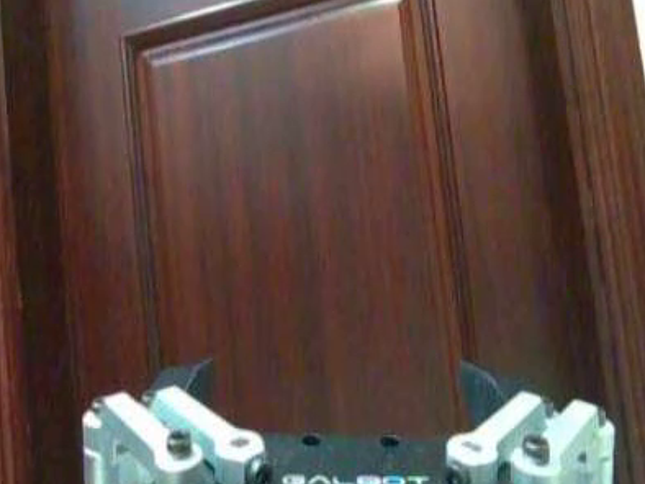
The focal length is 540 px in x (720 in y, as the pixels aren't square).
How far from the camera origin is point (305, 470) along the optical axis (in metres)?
0.140

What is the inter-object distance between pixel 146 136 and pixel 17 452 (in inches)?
13.70

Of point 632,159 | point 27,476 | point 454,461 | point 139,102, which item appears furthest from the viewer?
point 139,102

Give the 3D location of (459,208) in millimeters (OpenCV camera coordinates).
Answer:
(178, -34, 697)

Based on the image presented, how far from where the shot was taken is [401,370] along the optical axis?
712 millimetres

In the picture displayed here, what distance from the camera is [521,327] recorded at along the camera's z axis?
68.2 centimetres

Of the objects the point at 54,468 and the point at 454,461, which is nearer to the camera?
the point at 454,461

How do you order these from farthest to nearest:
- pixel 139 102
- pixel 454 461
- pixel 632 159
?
pixel 139 102
pixel 632 159
pixel 454 461

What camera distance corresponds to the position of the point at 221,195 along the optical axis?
74.6 centimetres

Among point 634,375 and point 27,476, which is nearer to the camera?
point 634,375

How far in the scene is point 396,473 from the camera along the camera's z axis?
137 mm

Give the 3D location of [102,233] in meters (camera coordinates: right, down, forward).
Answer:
(-0.320, -0.011, 0.766)

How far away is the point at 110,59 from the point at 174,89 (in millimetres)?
106

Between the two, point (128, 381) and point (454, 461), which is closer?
point (454, 461)

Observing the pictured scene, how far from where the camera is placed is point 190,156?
2.466 ft

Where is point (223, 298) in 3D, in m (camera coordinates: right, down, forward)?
(-0.139, 0.058, 0.747)

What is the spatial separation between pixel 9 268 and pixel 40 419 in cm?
15.4

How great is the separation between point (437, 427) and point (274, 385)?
0.725 ft

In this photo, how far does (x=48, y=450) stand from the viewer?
27.93 inches

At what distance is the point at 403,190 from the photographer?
0.709m

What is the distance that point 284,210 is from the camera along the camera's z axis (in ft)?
2.408

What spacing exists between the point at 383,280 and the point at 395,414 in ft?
0.436

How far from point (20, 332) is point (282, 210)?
0.357 metres
